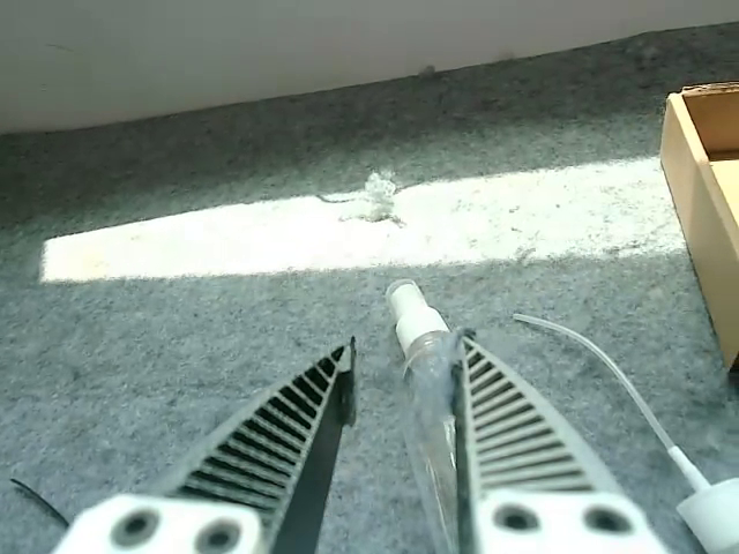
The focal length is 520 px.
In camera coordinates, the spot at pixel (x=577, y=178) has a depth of 31 centimetres.
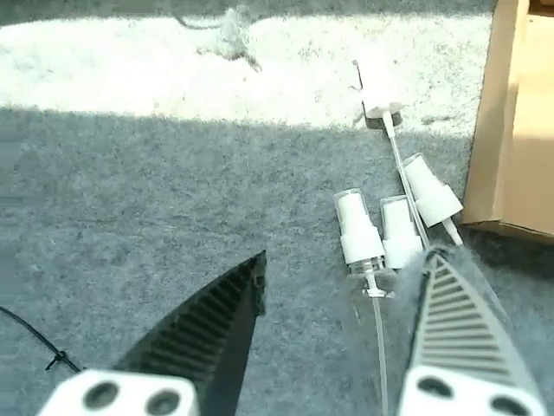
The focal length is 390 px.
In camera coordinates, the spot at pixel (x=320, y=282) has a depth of 24 centimetres.
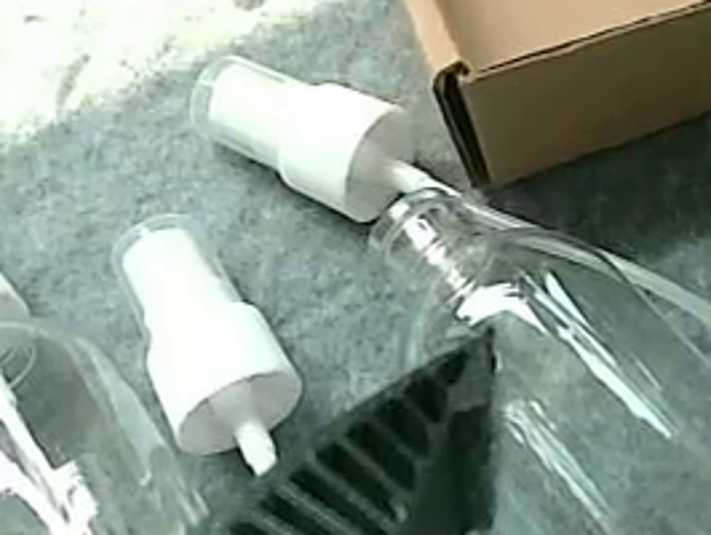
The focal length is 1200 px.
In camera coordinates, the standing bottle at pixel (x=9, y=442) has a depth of 22 centimetres.
